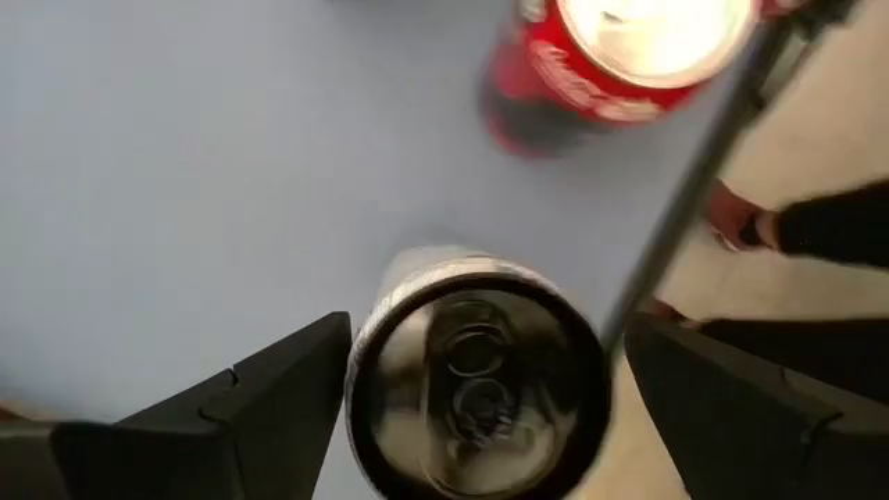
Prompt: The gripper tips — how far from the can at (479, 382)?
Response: 0.7 in

